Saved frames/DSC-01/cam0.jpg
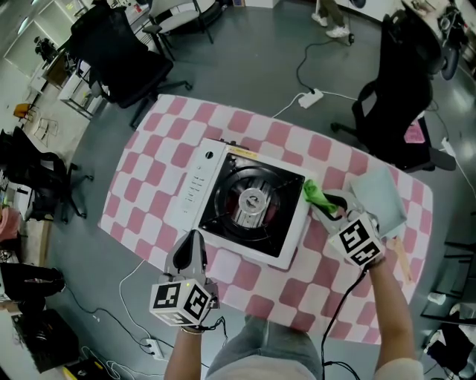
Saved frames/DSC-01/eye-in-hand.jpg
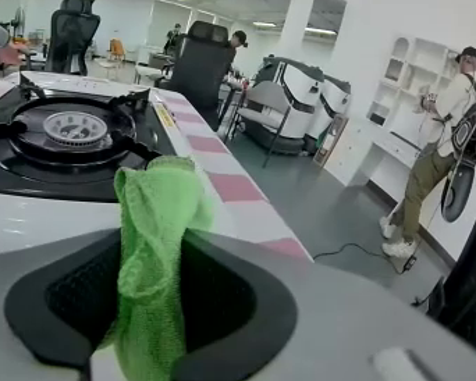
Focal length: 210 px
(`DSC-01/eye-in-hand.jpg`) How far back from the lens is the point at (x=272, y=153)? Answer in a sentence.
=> The point at (x=272, y=153) lies at roughly 2.58 meters from the camera.
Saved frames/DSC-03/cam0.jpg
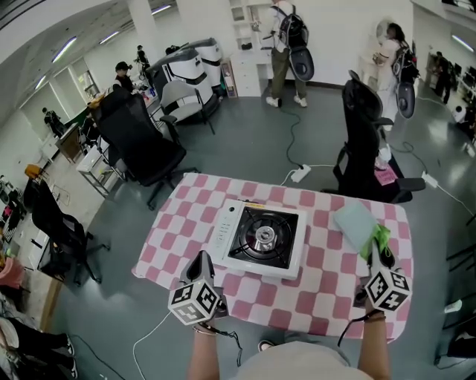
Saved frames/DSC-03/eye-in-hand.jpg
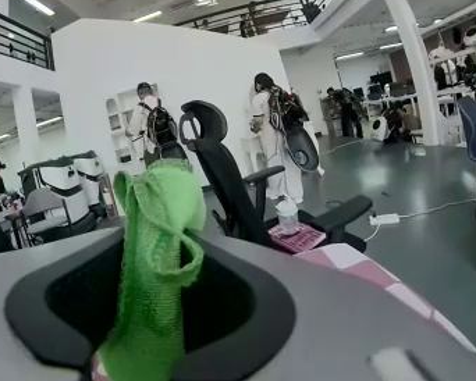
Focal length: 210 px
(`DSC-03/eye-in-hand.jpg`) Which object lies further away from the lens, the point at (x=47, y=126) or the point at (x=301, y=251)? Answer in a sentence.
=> Between the point at (x=47, y=126) and the point at (x=301, y=251), the one lying at greater depth is the point at (x=47, y=126).
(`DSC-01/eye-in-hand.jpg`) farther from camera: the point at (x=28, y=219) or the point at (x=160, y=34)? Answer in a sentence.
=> Comparing the point at (x=160, y=34) and the point at (x=28, y=219), the more distant object is the point at (x=160, y=34).
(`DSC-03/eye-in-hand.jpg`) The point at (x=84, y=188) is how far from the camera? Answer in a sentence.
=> Seen from the camera, the point at (x=84, y=188) lies at a depth of 2.48 meters.
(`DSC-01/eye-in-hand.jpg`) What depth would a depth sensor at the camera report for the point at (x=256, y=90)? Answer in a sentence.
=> Measured from the camera, the point at (x=256, y=90) is 2.19 meters away.
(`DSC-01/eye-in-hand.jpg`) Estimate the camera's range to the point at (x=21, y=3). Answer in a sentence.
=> The camera sees the point at (x=21, y=3) at a depth of 1.97 meters.
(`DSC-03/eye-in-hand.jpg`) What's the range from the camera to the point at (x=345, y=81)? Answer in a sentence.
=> The range from the camera to the point at (x=345, y=81) is 5.80 meters.
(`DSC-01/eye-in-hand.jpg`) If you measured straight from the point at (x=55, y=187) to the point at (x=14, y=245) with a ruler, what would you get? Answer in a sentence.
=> The distance of the point at (x=55, y=187) from the point at (x=14, y=245) is about 0.05 meters.
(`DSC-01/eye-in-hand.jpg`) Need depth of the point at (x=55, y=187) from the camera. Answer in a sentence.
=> The photo places the point at (x=55, y=187) at a depth of 0.11 meters.
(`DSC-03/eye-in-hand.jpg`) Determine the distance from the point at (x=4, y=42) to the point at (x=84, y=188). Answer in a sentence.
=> Going straight from the point at (x=4, y=42) to the point at (x=84, y=188) covers 2.91 meters.
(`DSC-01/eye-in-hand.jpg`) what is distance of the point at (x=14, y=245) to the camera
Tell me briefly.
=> The point at (x=14, y=245) sits 0.08 meters from the camera.
